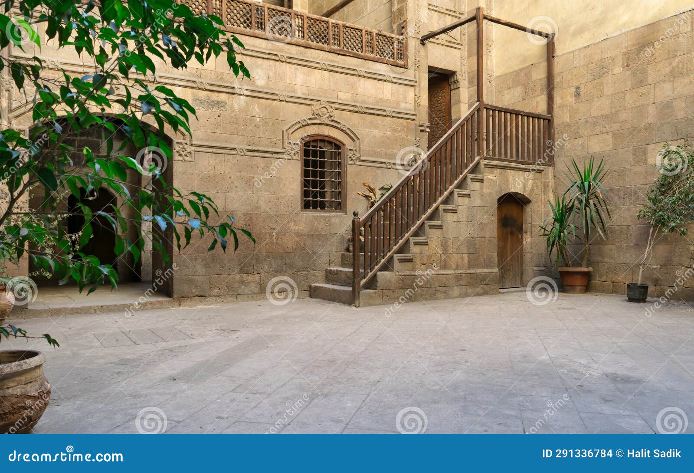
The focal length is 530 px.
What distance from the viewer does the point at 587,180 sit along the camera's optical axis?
8430 mm

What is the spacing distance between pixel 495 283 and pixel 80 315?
20.1 ft

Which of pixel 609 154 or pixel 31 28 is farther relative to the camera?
pixel 609 154

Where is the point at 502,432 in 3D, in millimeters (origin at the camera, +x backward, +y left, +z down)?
(-2643, -778, 979)

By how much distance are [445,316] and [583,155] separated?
455 centimetres

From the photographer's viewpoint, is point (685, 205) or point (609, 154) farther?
point (609, 154)

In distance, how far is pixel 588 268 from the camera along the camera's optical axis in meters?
8.58

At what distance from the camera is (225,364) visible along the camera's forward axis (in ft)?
13.7

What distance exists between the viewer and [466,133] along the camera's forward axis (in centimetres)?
843

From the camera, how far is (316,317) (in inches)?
254

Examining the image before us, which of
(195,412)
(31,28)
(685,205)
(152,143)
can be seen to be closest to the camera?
(31,28)

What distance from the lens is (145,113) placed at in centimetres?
167

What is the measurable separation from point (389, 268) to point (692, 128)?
15.6 feet

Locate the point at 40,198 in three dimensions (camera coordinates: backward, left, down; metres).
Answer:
(-9.82, 5.67, -0.70)

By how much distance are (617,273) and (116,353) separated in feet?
24.3

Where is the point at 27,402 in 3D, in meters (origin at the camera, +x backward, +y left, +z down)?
(-2.46, 1.48, 0.77)

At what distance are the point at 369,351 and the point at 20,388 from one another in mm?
2761

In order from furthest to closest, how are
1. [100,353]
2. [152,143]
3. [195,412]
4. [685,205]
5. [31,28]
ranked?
1. [685,205]
2. [100,353]
3. [195,412]
4. [152,143]
5. [31,28]

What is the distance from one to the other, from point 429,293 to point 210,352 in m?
4.01

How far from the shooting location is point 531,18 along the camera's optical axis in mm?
9734

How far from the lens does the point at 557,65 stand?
9.37 metres

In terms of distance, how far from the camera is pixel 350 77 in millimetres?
9180
